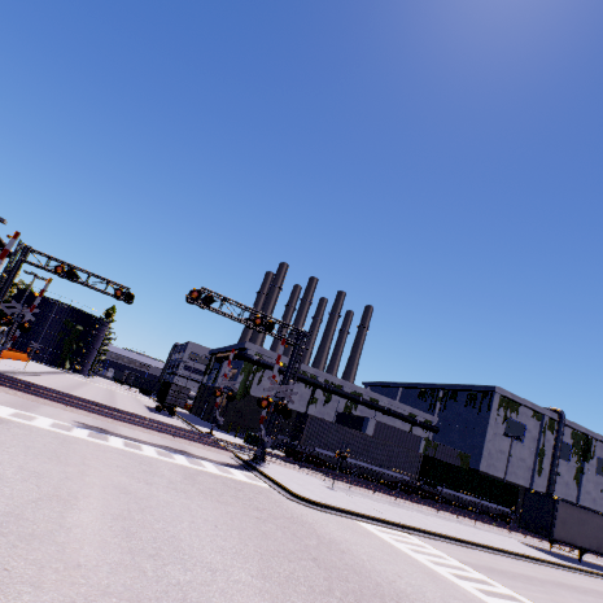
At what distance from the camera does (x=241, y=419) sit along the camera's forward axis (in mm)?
48920

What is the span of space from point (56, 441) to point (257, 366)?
36135mm

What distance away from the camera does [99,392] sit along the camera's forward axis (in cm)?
4889

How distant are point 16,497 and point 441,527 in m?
20.9

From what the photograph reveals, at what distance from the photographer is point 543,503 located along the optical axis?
27.7 metres

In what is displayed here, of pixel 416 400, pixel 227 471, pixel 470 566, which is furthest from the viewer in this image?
pixel 416 400

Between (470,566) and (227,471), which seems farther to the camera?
(227,471)

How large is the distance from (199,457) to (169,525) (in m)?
12.8

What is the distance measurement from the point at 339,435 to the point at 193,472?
20428mm

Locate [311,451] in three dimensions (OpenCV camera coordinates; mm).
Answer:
(912, 12500, 32954)

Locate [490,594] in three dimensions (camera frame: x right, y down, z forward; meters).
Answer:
(5.54, 8.62, 11.31)

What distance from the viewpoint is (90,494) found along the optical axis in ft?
29.7

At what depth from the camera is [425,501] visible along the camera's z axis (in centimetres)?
3675

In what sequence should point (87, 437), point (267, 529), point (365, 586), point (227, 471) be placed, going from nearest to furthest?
point (365, 586) → point (267, 529) → point (87, 437) → point (227, 471)

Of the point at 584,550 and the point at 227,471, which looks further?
the point at 584,550

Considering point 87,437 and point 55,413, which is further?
point 55,413

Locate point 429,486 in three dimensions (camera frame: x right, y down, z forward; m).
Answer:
(11.91, 17.36, 36.68)

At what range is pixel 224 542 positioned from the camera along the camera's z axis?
861cm

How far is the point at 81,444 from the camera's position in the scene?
1444 centimetres

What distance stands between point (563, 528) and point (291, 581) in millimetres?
28489

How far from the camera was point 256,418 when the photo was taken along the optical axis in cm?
4964

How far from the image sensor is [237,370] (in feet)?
172

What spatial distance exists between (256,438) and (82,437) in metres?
23.2
